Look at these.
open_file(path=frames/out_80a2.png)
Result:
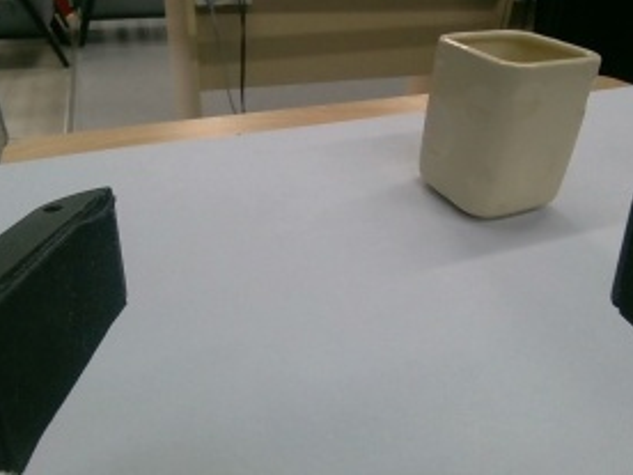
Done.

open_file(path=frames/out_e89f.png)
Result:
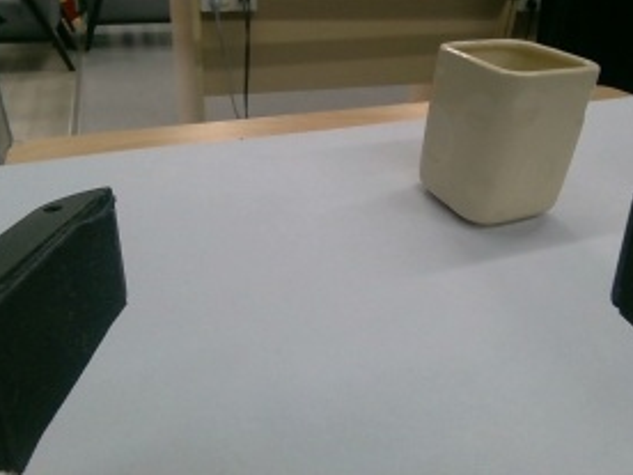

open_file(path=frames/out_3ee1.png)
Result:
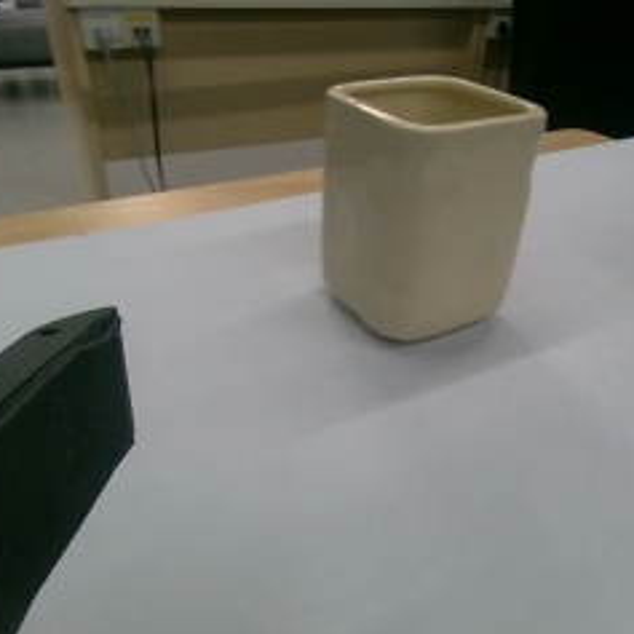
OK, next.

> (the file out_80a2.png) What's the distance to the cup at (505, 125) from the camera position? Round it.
About 0.30 meters
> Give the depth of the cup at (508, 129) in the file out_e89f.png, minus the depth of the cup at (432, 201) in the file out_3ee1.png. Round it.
0.06 meters
